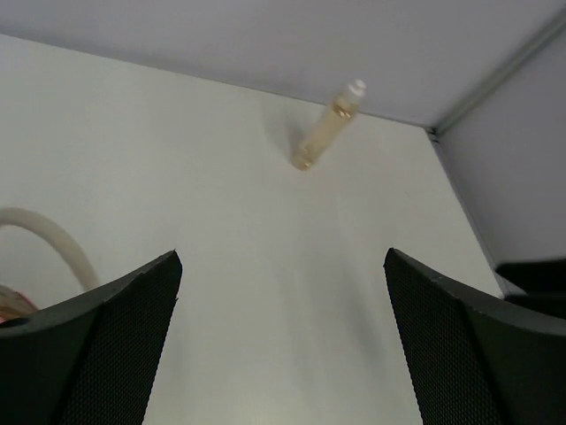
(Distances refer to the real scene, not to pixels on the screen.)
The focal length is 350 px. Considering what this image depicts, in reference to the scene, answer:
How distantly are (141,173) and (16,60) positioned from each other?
256 mm

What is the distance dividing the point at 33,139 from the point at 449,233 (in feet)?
2.612

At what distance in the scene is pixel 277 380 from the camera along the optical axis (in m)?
0.456

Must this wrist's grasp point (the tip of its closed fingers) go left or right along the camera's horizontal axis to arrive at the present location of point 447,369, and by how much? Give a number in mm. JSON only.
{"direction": "right", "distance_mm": 45}

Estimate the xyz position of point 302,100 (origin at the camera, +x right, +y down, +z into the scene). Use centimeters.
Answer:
(3.6, -26.0, 78.2)

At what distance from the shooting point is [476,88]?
2.988ft

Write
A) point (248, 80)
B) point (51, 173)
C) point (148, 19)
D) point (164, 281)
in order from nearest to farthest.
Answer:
point (164, 281), point (51, 173), point (148, 19), point (248, 80)

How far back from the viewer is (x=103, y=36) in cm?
58.2

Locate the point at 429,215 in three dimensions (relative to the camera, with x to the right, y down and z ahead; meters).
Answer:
(0.324, 0.001, 0.778)

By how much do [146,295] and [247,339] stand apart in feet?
1.249

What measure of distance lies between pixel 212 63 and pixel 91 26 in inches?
8.21

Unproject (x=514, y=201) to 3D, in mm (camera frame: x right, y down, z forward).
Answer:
(565, -34, 848)

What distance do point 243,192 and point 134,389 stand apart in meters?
0.488

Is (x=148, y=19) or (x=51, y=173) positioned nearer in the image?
(x=51, y=173)

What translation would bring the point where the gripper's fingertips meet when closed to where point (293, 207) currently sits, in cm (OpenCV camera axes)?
(1.4, -3.1, 46.4)

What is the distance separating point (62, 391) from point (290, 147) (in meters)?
0.642

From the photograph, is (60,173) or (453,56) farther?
(453,56)

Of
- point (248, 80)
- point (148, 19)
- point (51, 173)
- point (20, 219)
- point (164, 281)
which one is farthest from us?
point (248, 80)

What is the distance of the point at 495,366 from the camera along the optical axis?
69 millimetres

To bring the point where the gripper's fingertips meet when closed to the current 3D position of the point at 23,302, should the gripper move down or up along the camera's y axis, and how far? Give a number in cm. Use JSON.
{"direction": "down", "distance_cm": 4.8}

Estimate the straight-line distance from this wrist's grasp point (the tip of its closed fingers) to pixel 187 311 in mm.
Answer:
342

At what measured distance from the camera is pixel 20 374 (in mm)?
60

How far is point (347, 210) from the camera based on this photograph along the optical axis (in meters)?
0.670

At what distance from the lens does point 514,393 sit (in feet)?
0.215

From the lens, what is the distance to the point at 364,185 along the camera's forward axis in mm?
730

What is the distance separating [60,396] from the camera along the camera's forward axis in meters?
0.071

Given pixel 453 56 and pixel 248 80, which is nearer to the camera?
pixel 248 80
